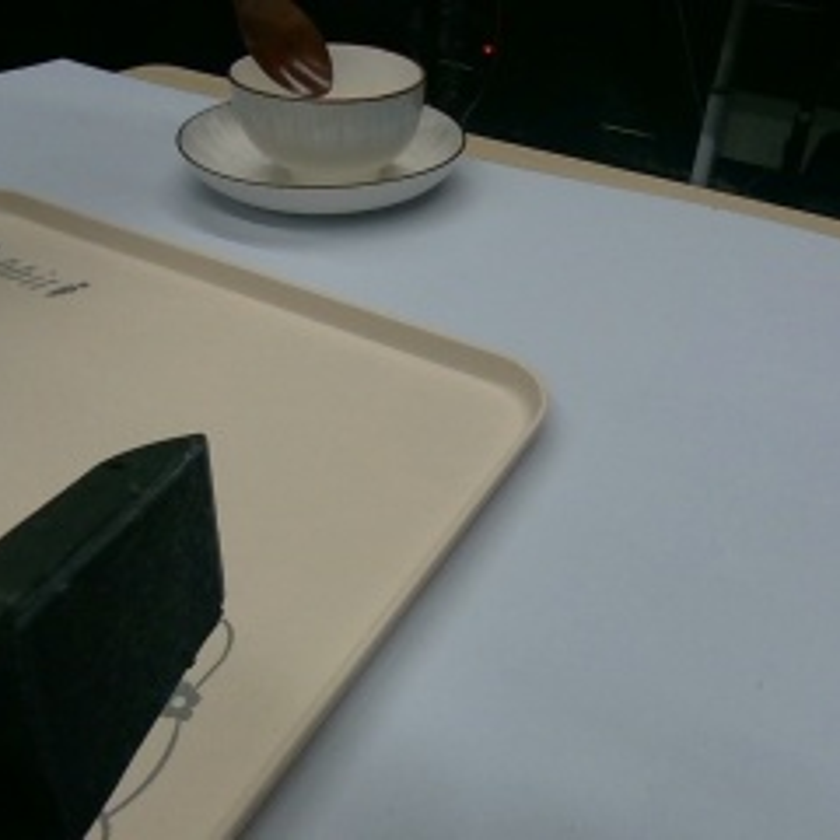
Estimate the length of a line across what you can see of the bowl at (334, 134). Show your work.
Real size ~ 10.5 cm
Edge pixels: (242, 127), (422, 98)
Apparent size = sqrt((422 - 242)**2 + (127 - 98)**2) = 182 px
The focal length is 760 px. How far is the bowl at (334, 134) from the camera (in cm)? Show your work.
Distance from the camera = focal length * real size / apparent size = 760 * 10.5 / 182 = 43.8 cm
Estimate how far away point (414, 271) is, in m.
0.416
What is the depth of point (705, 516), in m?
0.285
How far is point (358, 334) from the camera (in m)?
0.357
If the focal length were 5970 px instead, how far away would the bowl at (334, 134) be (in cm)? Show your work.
Distance from the camera = focal length * real size / apparent size = 5970 * 10.5 / 182 = 344.4 cm
